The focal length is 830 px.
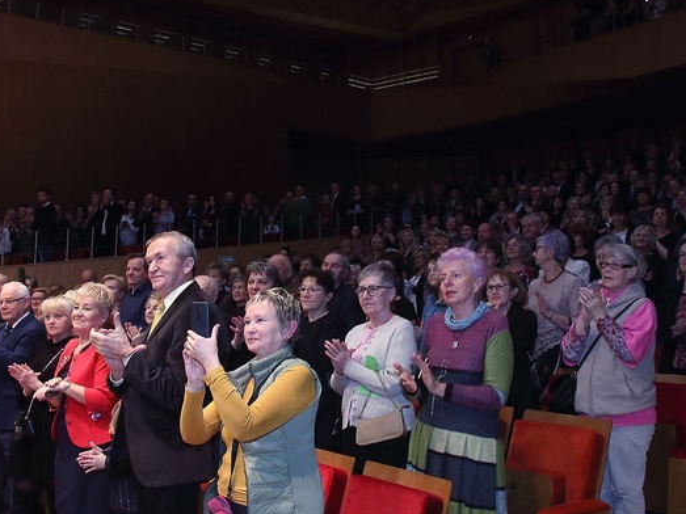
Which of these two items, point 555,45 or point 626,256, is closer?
point 626,256

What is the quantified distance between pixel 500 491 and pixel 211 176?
10.6 meters

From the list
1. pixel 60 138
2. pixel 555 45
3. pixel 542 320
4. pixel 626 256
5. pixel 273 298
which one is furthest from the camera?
pixel 555 45

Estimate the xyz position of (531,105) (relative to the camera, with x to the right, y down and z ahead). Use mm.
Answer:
(2699, -2168, 11993)

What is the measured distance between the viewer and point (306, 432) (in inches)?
79.4

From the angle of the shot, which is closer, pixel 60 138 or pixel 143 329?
pixel 143 329

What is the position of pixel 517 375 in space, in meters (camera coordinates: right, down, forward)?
(0.70, 0.48, 3.35)

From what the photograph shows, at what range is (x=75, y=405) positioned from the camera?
2.80 m

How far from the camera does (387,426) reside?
101 inches

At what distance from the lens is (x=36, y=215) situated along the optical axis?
888cm

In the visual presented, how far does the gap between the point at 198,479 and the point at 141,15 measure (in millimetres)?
11826

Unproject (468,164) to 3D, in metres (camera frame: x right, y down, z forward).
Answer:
(2.27, -1.67, 15.06)

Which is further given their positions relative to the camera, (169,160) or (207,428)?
(169,160)

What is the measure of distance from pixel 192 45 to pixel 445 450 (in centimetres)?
1109

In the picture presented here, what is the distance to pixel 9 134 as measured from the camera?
10421 millimetres

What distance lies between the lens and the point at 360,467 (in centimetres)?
275

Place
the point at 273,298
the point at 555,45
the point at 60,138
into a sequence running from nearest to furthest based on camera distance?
1. the point at 273,298
2. the point at 60,138
3. the point at 555,45

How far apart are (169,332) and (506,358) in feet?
3.16

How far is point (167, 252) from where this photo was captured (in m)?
2.31

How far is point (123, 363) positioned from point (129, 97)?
381 inches

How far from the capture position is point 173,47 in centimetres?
1182

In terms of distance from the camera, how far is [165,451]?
2215 millimetres

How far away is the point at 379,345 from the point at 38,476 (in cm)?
153
